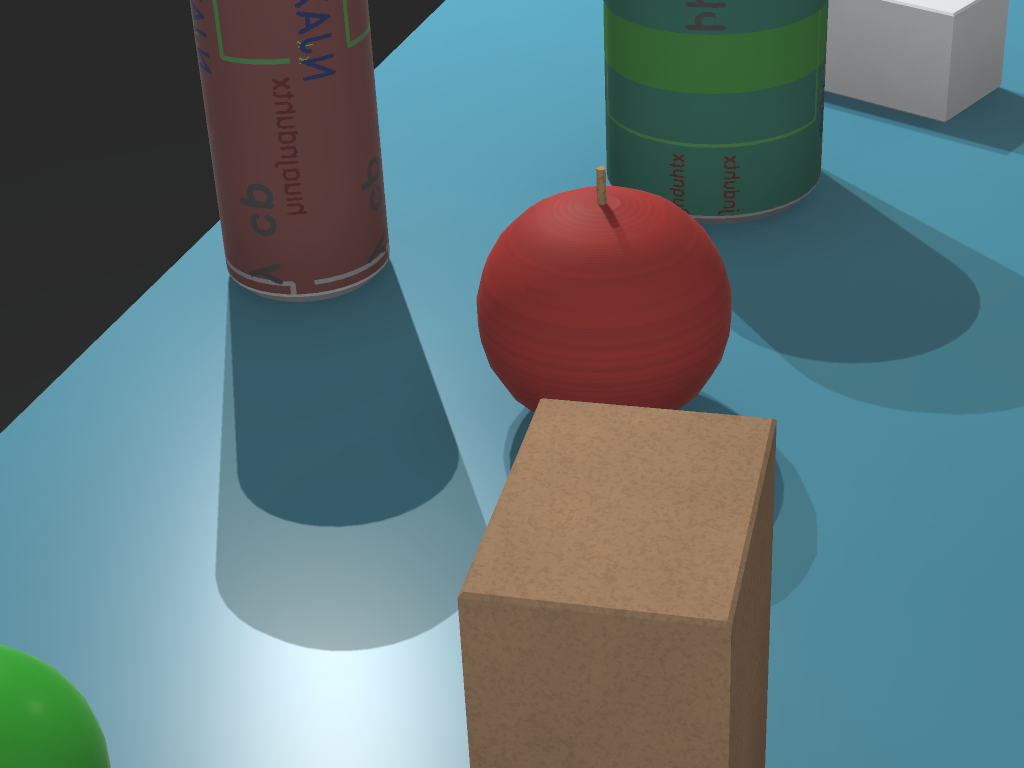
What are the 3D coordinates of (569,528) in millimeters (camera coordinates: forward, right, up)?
(335, 10, -25)

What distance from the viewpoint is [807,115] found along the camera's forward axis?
0.626 m

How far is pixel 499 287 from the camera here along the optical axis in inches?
19.90

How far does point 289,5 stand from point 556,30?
263 mm

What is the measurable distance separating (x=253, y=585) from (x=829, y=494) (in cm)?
15.2

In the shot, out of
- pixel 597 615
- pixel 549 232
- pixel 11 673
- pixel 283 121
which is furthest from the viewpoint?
pixel 283 121

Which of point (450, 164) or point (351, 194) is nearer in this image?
point (351, 194)

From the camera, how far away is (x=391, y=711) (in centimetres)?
43.5

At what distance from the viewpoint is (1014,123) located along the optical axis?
2.280 feet

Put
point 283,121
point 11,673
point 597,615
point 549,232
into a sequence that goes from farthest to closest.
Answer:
point 283,121, point 549,232, point 11,673, point 597,615

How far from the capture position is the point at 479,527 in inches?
19.47

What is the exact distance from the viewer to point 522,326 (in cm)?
49.9

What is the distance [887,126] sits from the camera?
698 millimetres

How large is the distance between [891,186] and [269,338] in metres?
0.224

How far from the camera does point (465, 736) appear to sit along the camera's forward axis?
0.427m

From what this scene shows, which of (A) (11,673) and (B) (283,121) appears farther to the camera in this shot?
(B) (283,121)

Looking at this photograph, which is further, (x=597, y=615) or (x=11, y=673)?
(x=11, y=673)

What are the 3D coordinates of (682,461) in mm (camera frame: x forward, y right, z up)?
(352, 32, -14)

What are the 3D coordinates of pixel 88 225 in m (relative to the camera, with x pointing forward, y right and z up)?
(2.191, -0.487, 0.182)

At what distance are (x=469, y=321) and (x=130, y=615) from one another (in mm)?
162

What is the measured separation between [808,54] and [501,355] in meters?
0.175

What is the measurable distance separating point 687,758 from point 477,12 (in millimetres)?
540

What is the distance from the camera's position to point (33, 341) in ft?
6.446
